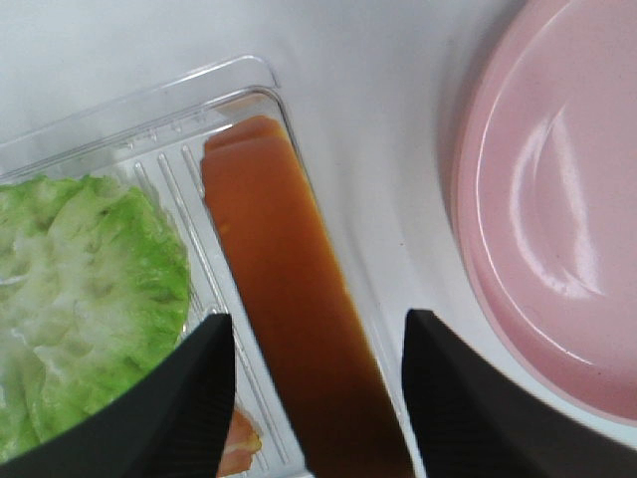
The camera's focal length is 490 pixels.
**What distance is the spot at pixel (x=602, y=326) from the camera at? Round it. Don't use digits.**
Twenty-three centimetres

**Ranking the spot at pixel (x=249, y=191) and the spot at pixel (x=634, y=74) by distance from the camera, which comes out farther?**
The spot at pixel (x=634, y=74)

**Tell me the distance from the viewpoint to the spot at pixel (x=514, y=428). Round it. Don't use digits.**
Seven centimetres

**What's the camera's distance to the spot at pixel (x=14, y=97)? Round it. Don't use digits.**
Twenty-one centimetres

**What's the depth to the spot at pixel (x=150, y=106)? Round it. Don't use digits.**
Twenty-one centimetres

